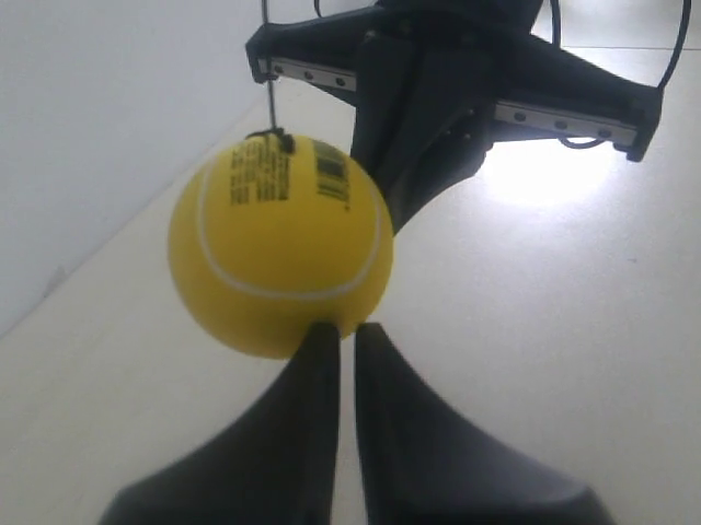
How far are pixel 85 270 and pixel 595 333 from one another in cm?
33.3

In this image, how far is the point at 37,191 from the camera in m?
0.35

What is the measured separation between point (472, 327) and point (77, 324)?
0.789ft

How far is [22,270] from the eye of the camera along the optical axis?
342 mm

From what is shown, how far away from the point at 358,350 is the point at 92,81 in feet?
1.18

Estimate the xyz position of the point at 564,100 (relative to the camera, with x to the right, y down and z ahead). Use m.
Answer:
(0.070, -0.045, 0.177)

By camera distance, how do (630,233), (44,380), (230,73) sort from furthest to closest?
(230,73) → (630,233) → (44,380)

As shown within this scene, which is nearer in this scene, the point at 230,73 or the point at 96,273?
the point at 96,273

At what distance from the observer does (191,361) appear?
11.87 inches

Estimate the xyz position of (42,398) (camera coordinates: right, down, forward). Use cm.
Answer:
(-16.3, 8.5, 29.0)

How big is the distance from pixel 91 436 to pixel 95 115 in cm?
22.8

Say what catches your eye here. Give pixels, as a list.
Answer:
- ball (279,246)

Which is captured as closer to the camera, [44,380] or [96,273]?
[44,380]

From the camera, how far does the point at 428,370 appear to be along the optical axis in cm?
28.0

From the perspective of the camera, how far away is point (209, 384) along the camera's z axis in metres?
0.29

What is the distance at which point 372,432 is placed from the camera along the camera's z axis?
0.07 metres

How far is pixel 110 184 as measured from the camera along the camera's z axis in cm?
41.0

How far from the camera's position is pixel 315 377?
8.8 cm
